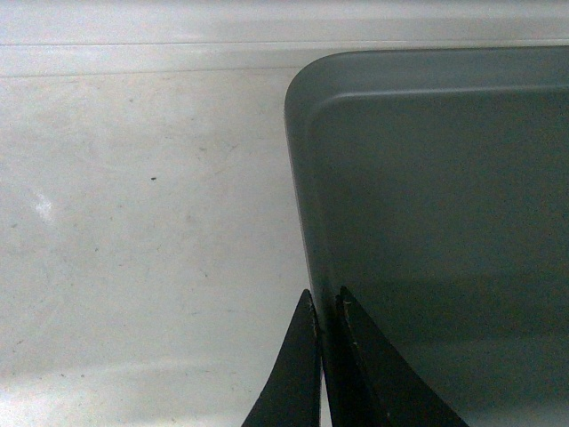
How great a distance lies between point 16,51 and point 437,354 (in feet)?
0.934

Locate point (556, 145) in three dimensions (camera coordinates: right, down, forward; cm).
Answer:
(11.3, -3.1, 15.0)

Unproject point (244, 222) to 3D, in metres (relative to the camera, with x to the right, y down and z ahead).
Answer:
(-0.023, 0.002, 0.184)

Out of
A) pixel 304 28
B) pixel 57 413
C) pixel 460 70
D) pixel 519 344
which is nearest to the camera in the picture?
pixel 519 344

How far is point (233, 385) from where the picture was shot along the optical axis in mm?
140

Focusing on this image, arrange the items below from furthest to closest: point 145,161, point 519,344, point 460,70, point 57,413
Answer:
point 145,161 → point 460,70 → point 57,413 → point 519,344

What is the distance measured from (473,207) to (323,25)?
0.580 feet

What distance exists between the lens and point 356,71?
15.3cm

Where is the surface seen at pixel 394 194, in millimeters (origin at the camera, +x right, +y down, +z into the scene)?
(38, -9, 128)

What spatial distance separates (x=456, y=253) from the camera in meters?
0.116

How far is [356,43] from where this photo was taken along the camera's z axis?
27.0 centimetres

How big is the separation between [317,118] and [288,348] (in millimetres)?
103

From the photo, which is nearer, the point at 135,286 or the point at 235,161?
the point at 135,286

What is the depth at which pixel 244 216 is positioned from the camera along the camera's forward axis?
0.187 meters

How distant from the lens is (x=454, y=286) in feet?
0.361

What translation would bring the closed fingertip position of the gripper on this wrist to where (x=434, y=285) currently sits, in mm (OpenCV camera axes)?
(36, -2, 9)

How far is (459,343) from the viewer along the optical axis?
100 mm

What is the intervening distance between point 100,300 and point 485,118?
7.44 inches

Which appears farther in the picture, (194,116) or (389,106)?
(194,116)

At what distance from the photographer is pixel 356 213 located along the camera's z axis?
123 millimetres

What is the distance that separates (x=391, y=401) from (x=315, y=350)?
0.059 feet

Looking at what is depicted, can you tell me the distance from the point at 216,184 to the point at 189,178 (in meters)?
0.016

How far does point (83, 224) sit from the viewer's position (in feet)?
0.592

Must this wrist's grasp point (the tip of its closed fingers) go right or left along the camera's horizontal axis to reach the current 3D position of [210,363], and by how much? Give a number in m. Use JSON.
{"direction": "left", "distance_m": 0.041}

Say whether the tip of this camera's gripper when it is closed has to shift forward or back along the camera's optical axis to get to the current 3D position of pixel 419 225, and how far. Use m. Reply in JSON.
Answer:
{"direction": "forward", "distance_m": 0.021}

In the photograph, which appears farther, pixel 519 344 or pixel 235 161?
pixel 235 161

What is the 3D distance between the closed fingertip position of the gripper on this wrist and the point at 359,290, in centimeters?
1.4
